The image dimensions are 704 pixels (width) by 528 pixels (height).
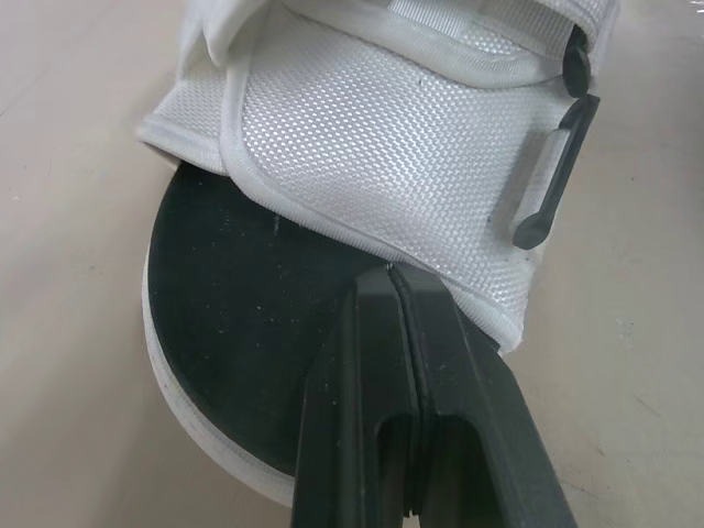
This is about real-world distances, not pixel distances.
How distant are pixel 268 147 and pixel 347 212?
0.024 meters

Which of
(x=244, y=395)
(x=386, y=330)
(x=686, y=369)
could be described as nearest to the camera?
(x=386, y=330)

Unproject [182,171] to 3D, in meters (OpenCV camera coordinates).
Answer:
(-0.043, -0.023, 0.108)

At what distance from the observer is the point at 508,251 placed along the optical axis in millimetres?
101

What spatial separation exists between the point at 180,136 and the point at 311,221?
41 millimetres

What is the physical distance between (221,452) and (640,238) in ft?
0.444

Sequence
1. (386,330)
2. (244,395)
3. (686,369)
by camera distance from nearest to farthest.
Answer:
(386,330) < (244,395) < (686,369)

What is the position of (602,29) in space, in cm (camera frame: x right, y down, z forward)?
(6.2, -5.8, 10.6)

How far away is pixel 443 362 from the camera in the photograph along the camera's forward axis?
0.061m

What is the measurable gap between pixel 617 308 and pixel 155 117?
13.6 cm

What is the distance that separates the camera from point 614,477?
98 millimetres

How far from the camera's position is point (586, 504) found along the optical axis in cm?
9.6

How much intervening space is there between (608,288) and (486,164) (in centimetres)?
5.8

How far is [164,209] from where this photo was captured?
105mm

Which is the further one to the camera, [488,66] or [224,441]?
[488,66]

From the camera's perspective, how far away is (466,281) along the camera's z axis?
94mm

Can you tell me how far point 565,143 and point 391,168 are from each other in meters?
0.042

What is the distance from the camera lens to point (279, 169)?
3.86 inches

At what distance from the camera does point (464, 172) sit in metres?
0.102

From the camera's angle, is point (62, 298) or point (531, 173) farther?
point (62, 298)

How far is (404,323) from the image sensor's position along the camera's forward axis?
67mm

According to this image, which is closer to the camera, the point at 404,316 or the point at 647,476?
the point at 404,316

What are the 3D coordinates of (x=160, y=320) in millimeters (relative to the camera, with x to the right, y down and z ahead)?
(-42, 12, 94)
